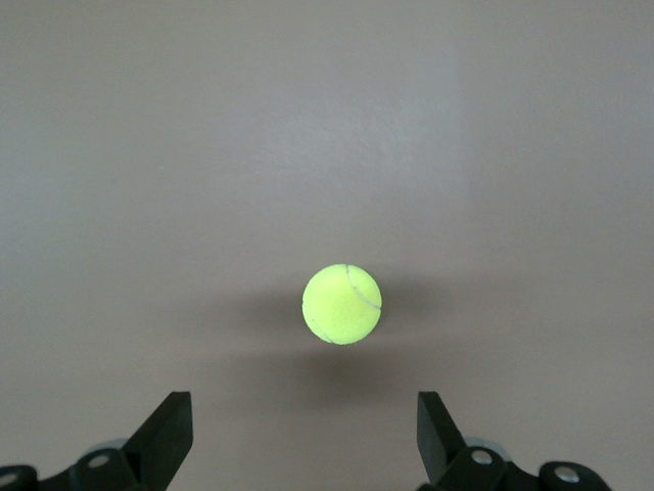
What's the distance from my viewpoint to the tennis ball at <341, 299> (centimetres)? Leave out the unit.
32.7
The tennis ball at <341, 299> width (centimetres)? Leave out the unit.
6.5
